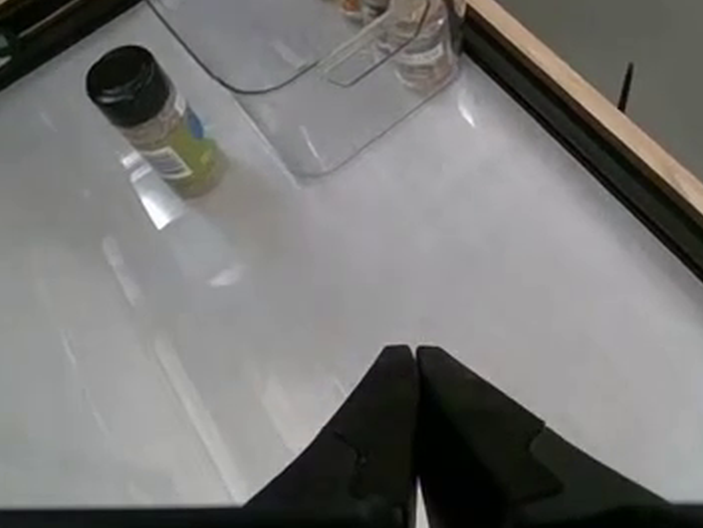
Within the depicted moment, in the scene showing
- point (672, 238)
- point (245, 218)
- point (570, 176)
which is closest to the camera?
point (672, 238)

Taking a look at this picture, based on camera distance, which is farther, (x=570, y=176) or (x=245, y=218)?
(x=245, y=218)

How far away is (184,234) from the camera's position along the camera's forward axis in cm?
44.7

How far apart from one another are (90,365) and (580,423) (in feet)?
0.998

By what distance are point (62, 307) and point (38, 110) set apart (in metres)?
0.187

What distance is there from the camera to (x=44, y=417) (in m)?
0.413

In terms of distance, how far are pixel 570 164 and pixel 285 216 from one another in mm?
188

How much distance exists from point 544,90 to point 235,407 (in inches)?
11.04

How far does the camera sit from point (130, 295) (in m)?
0.436

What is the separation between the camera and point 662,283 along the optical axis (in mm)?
364

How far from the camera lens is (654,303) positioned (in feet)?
1.184

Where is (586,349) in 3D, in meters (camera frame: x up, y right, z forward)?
(-0.048, 0.131, 0.359)

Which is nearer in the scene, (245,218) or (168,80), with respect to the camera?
(168,80)

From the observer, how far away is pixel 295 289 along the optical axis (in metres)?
0.412

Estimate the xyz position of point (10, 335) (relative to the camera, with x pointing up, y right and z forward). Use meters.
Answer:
(-0.050, -0.236, 0.444)

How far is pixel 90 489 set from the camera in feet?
1.267

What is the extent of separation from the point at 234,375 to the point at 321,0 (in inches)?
11.96

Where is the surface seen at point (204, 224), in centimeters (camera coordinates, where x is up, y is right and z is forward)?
(2.8, -10.2, 44.7)

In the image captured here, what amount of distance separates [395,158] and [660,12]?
4.388 feet

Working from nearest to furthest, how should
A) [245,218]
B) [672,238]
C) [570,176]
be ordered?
[672,238] < [570,176] < [245,218]

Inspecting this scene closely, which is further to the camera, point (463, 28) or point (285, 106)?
point (463, 28)

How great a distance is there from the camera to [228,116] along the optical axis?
0.482 metres

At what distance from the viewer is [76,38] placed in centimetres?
54.8
